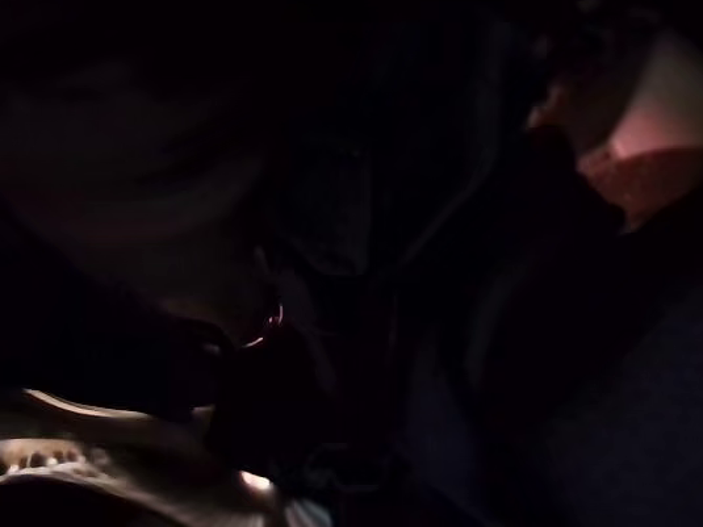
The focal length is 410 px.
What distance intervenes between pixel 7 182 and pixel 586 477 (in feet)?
0.40

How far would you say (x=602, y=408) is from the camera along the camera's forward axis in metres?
0.08

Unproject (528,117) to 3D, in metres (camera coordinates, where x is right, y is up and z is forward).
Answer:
(0.041, 0.034, 0.102)

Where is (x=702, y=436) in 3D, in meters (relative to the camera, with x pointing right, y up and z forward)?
(0.058, -0.029, 0.073)

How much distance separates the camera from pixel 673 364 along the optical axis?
78mm

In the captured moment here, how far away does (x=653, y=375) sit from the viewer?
0.258 feet

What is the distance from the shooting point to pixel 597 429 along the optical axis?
78 mm

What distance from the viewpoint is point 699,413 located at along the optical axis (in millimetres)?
75

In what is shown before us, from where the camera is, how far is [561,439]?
7.9 centimetres

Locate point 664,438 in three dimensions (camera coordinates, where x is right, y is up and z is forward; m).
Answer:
(0.053, -0.030, 0.075)

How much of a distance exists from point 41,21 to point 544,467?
11.8 centimetres

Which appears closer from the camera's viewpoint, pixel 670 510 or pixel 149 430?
pixel 670 510

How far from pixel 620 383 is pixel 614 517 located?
2.3 cm

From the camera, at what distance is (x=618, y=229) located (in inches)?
3.70

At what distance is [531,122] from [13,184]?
0.387 ft

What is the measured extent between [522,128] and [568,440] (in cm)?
6.8

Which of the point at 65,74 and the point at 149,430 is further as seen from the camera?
the point at 149,430

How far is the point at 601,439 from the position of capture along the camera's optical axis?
77 millimetres

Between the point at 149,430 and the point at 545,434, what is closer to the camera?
the point at 545,434

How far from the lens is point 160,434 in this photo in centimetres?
11.2
